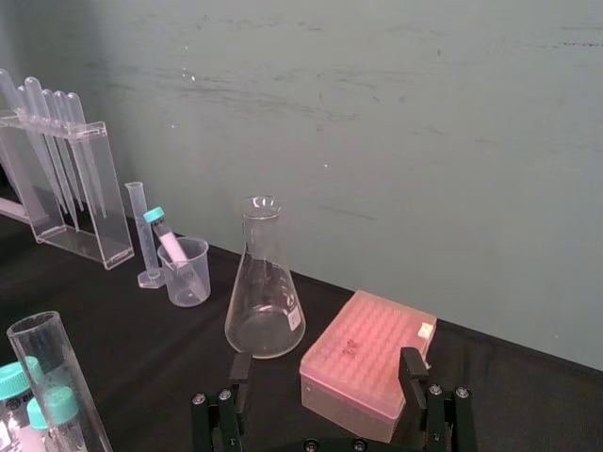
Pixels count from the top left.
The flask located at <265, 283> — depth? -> 35.0 cm
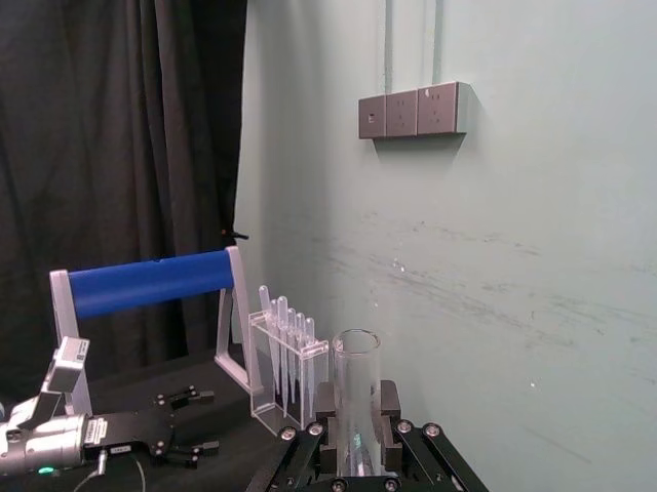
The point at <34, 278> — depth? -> 113.8 cm
